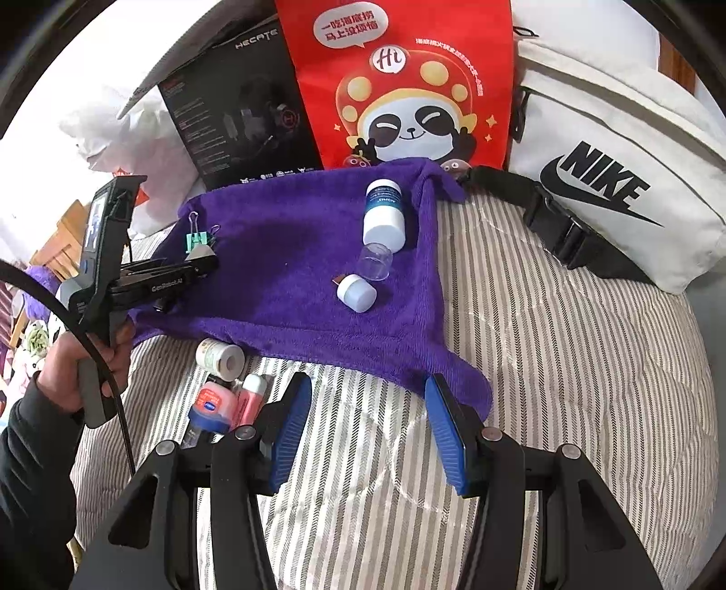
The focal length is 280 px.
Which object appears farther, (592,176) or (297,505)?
(592,176)

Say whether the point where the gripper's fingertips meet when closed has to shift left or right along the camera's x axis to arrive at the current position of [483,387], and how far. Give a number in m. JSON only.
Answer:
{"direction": "right", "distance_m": 0.067}

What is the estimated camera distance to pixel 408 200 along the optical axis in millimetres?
270

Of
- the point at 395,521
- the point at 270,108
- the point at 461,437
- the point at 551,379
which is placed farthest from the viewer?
the point at 270,108

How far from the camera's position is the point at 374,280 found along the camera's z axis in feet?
0.755

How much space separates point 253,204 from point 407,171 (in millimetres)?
199

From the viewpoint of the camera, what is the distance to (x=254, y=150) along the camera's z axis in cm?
31.6

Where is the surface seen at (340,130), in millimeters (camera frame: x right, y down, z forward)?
(-32, -201, 270)

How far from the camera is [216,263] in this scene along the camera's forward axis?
0.275 meters

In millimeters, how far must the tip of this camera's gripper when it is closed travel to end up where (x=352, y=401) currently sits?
60

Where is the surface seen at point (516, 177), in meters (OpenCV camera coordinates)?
(0.164, -0.146, 0.255)

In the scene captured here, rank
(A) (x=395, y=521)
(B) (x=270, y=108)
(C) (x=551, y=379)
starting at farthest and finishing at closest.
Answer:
(B) (x=270, y=108)
(C) (x=551, y=379)
(A) (x=395, y=521)

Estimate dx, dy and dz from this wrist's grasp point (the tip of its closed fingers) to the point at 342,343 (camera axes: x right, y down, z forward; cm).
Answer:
(-1.7, -1.5, 3.8)

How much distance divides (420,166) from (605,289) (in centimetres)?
22.3

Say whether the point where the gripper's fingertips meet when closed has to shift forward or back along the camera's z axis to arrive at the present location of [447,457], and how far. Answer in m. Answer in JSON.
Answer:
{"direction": "back", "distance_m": 0.046}

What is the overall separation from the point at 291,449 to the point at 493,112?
33.1cm

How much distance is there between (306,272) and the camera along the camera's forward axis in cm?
24.9

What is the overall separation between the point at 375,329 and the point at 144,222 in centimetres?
44.9

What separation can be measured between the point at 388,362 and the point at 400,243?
4.28 inches

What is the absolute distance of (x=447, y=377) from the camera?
0.497ft

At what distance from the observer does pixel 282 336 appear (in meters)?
0.176

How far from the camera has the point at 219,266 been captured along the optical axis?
0.280 metres

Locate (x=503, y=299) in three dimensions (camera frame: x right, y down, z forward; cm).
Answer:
(10.8, -0.7, 20.6)

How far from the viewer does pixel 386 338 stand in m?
0.162

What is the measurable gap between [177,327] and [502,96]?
0.389 metres

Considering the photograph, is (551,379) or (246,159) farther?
(246,159)

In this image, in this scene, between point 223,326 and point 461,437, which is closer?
point 461,437
